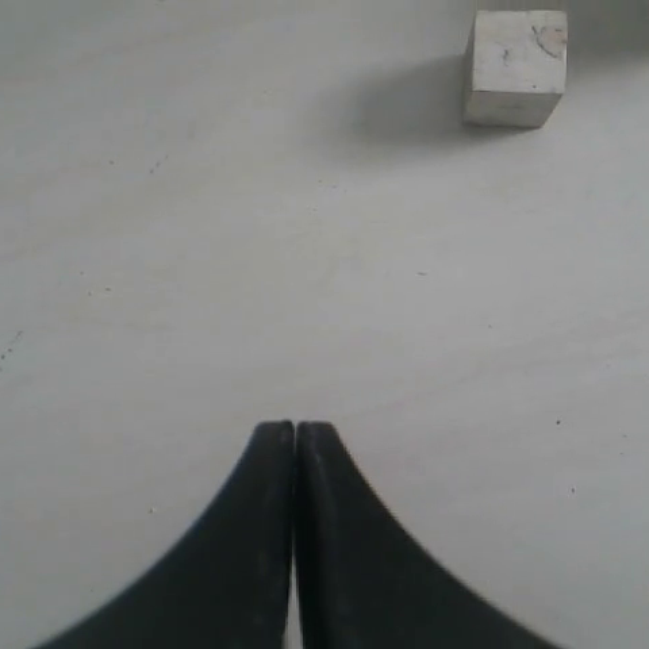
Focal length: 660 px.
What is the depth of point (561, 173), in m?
0.326
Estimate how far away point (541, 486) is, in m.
0.304
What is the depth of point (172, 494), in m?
0.324
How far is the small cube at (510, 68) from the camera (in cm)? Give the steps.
Real size: about 4.2 cm
Edge pixels: (466, 67), (565, 70)
Size in pixels = sqrt((565 - 466)^2 + (70 - 67)^2) = 99 px
Distance = focal length * real size / size in pixels = 660 * 4.2 / 99 = 28.0 cm
